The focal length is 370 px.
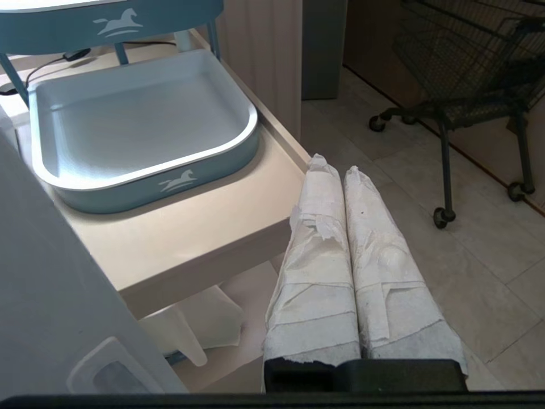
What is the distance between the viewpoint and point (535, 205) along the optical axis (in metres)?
1.699

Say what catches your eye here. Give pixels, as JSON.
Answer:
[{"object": "shopping trolley", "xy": [456, 74]}]

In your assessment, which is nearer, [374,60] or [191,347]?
[191,347]

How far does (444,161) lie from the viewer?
5.221 feet

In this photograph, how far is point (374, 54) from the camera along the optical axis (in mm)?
2360

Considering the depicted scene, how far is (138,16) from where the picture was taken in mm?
502

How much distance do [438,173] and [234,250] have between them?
1.681 metres

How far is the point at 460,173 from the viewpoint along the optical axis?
190.2 centimetres

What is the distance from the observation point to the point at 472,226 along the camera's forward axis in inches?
65.63

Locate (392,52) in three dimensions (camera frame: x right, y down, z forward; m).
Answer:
(0.739, -0.935, 2.194)

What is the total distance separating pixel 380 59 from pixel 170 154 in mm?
2054

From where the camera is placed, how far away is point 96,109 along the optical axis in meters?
0.745

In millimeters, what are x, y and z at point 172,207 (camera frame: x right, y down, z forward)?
(-151, 5, 583)

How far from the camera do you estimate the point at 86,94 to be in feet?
2.484

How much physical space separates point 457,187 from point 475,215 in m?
0.195

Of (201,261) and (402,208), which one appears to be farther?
(402,208)

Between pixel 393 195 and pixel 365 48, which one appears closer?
pixel 393 195

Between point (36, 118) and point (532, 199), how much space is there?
1.997m
